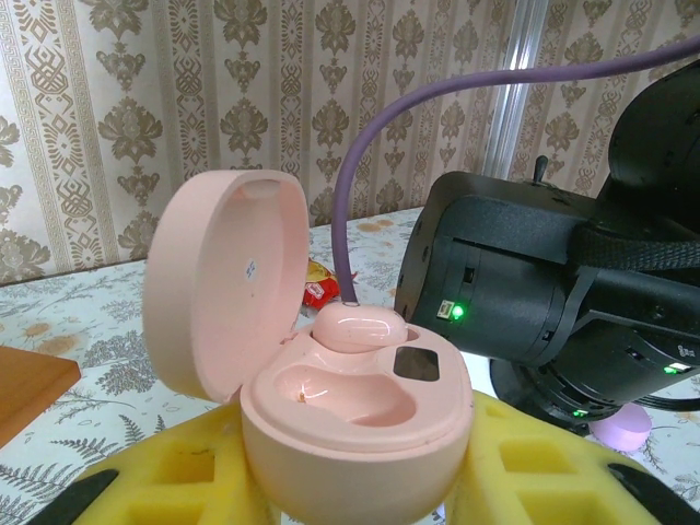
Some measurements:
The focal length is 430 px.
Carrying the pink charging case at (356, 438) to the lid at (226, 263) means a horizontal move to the left in the frame.
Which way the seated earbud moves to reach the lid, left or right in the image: left.
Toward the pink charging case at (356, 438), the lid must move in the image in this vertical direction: down.
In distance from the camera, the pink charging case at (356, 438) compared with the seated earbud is closer.
